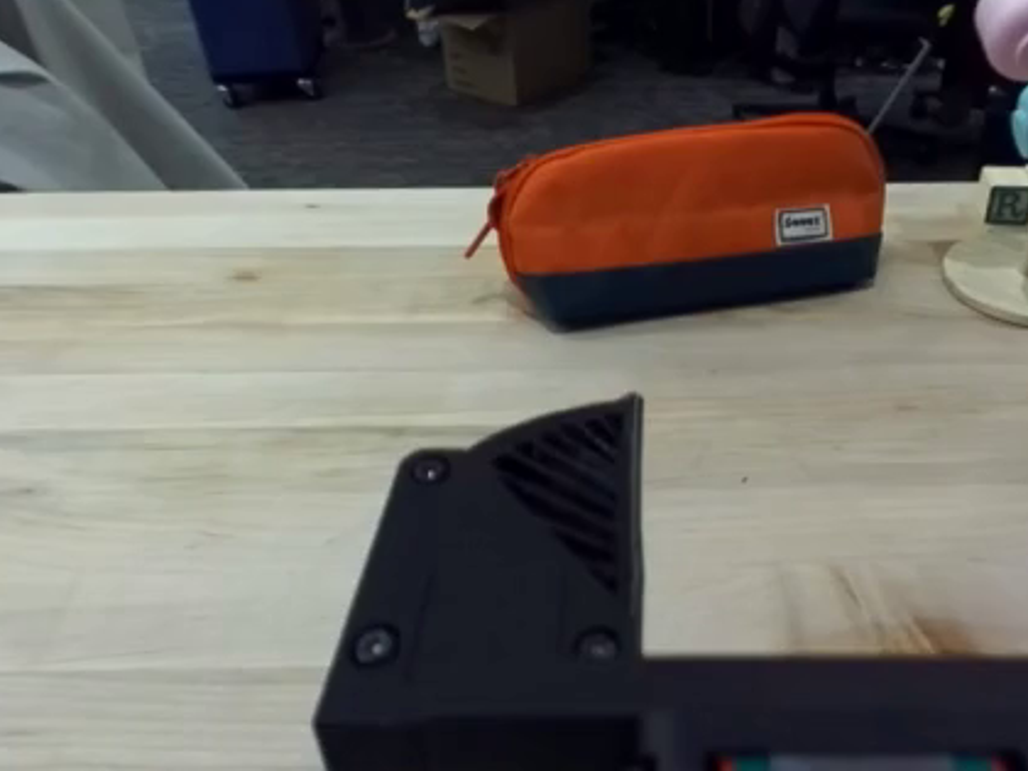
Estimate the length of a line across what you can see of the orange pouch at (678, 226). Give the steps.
Actual size ≈ 10.4 cm
Opposite edges: (666, 130), (690, 310)
Apparent size = √((690 - 666)² + (310 - 130)²) = 182 px
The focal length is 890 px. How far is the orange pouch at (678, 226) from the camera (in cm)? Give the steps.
Distance from the camera = focal length × actual size / apparent size = 890 × 10.4 / 182 = 50.9 cm
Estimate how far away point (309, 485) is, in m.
0.420
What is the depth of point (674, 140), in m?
0.497
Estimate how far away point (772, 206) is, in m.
0.519
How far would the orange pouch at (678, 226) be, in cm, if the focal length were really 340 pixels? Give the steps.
Distance from the camera = focal length × actual size / apparent size = 340 × 10.4 / 182 = 19.4 cm
